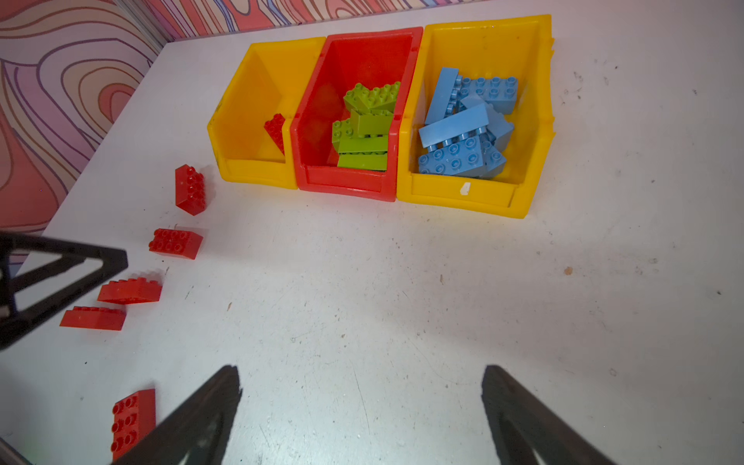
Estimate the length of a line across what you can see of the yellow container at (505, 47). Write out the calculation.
Real span ≈ 12.2 cm
Edge pixels: (407, 98), (553, 119)
Span in the image = √((553 - 407)² + (119 - 98)²) = 148 px
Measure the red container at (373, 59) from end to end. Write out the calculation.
Real span ≈ 18.4 cm
Edge pixels: (337, 193), (364, 33)
Span in the image = √((364 - 337)² + (193 - 33)²) = 162 px
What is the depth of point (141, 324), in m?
0.338
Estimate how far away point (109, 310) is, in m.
0.336
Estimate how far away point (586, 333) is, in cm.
21.6
